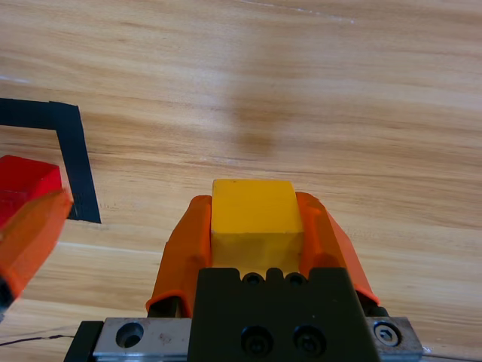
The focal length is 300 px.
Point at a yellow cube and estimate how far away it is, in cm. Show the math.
Position in the image: (257, 226)
Edges: (211, 227), (302, 227)
Apparent size = 302 - 211 = 91 px
Physical size ~ 3.8 cm
Distance from the camera = focal length * physical size / apparent size = 300 * 3.8 / 91 = 12.5 cm
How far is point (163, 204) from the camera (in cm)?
23.7
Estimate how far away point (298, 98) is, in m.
0.186
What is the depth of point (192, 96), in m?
0.190
